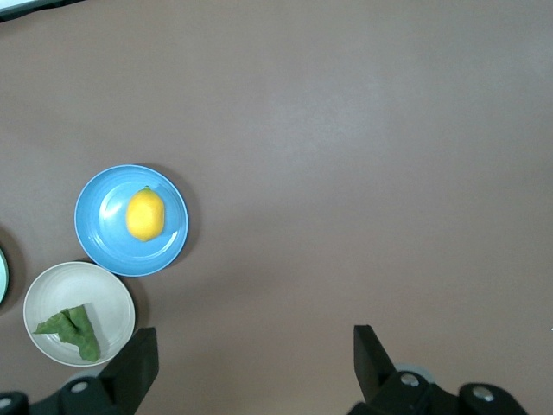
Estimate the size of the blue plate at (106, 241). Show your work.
Real size ~ 19.8 cm
Edge pixels: (91, 180), (171, 260)
Size in pixels = sqrt((171 - 91)**2 + (260 - 180)**2) = 113 px
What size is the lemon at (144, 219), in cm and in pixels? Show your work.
Real size ~ 9.0 cm
Edge pixels: (144, 188), (144, 241)
Size in pixels = 241 - 188 = 53 px
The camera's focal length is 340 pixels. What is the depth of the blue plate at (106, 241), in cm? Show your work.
Depth = focal length * real size / size in pixels = 340 * 19.8 / 113 = 59.6 cm
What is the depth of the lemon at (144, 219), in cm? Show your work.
Depth = focal length * real size / size in pixels = 340 * 9.0 / 53 = 57.7 cm
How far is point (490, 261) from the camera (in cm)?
62.8
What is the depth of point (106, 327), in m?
0.62
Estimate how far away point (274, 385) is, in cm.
64.6
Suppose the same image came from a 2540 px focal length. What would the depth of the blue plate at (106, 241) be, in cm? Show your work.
Depth = focal length * real size / size in pixels = 2540 * 19.8 / 113 = 445.1 cm
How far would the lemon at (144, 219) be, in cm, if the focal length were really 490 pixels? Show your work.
Depth = focal length * real size / size in pixels = 490 * 9.0 / 53 = 83.2 cm
